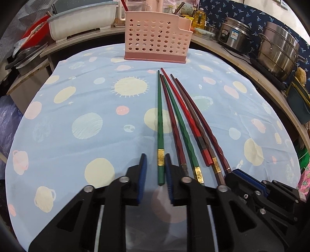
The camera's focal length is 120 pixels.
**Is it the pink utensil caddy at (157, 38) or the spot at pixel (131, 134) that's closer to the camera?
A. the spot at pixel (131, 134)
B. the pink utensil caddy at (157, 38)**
A.

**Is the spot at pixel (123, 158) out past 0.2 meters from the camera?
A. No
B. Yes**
A.

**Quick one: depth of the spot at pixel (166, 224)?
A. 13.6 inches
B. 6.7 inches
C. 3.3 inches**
C.

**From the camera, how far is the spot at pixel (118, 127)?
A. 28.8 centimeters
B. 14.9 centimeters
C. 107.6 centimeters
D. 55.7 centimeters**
B.

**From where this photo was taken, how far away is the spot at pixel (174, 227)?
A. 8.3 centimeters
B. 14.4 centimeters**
A.

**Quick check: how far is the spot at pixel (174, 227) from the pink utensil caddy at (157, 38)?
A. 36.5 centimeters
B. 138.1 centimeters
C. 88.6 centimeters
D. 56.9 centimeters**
A.

